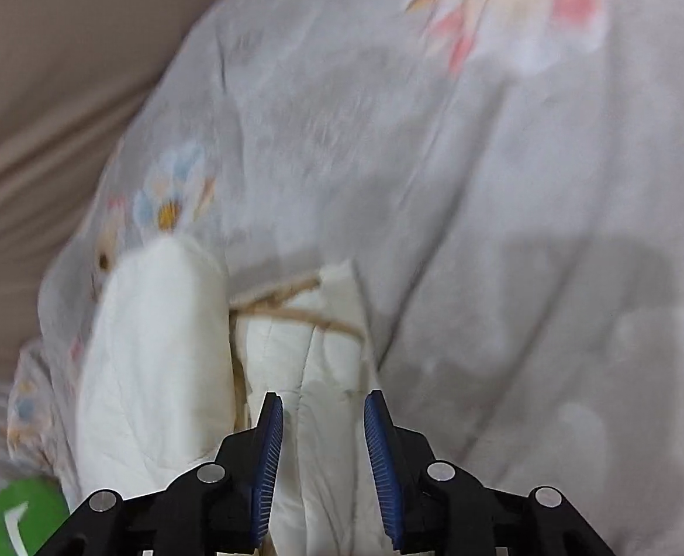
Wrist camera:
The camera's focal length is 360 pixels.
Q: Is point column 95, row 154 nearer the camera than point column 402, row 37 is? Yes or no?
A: no
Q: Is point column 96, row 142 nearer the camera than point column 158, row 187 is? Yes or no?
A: no
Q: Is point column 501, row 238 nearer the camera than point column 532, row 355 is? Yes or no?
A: no
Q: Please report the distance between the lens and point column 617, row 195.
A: 127 mm
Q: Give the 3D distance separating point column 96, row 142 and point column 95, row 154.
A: 26 mm
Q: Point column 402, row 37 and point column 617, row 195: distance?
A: 201 mm
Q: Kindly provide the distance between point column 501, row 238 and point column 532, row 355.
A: 57 mm
